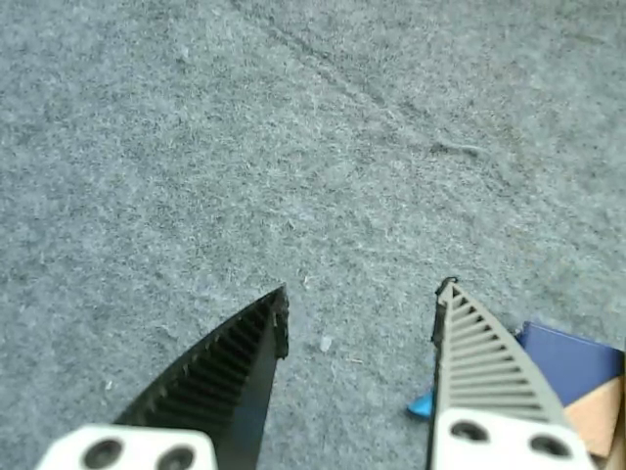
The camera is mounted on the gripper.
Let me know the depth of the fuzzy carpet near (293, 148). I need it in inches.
7

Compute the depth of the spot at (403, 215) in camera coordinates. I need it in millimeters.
182

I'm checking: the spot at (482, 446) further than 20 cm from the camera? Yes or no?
No.

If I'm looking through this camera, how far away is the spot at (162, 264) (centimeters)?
17

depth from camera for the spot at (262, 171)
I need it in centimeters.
18

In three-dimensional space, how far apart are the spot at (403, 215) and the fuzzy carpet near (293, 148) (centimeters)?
5

